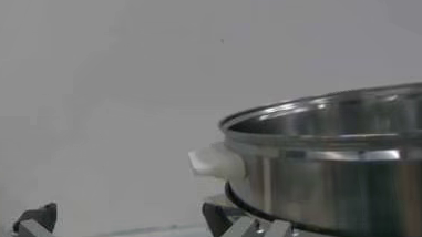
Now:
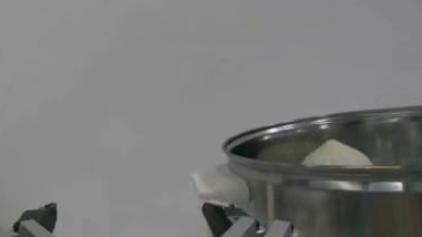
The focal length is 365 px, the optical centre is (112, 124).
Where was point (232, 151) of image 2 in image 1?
[228, 128]
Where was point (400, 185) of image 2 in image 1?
[397, 153]
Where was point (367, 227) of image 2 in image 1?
[363, 197]
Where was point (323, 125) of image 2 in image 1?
[321, 105]
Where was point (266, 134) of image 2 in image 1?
[263, 114]
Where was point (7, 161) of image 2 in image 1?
[3, 146]
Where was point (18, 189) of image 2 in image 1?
[15, 175]
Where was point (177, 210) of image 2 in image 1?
[175, 194]
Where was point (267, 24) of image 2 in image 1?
[264, 6]
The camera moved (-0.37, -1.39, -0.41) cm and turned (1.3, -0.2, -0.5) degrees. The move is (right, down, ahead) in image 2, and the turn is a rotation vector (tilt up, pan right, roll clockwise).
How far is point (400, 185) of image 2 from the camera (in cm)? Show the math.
In image 1: (397, 153)
Lens distortion: too large to triangulate
Estimated depth ≈ 22.9 cm
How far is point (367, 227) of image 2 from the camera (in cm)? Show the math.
In image 1: (363, 197)
Lens distortion: small
Without the rotation = (363, 197) rotated by (-1.3, 0.2, 0.5) degrees = (365, 208)
Parallax in y = 208 - 227 = -19 px
Pixels from centre = 208 - 124 = 84 px
Depth = (focal length · move down - pixels from centre · move ahead) / parallax = (365 · (-1.39) - 84 · (-0.41)) / (-19) = (-507.35 - (-34.44)) / (-19) = -472.91 / (-19) = 24.9 cm
